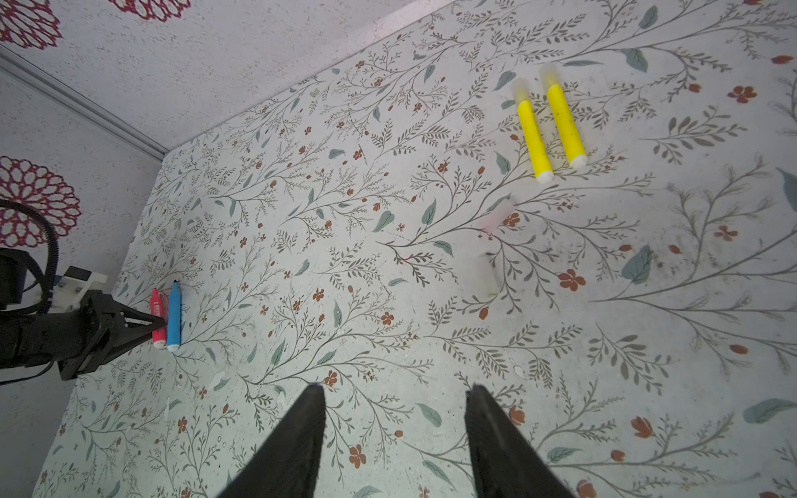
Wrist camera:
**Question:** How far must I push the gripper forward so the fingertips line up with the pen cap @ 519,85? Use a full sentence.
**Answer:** Projected onto the approach axis, the distance from the fingertips to the pen cap @ 519,85 comes to 12.2 inches.

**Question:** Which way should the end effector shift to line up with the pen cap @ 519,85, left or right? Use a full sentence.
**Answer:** With the gripper as reference, the pen cap @ 519,85 sits to the right.

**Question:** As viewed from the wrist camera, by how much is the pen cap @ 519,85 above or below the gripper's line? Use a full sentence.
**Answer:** The gripper-frame vertical offset from the gripper line to the pen cap @ 519,85 comes out to 3.7 inches up.

